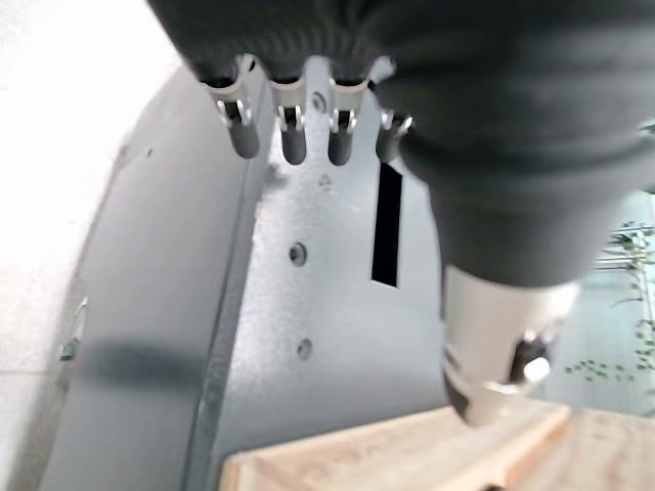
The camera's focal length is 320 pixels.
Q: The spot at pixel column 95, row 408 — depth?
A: Roughly 25.2 cm
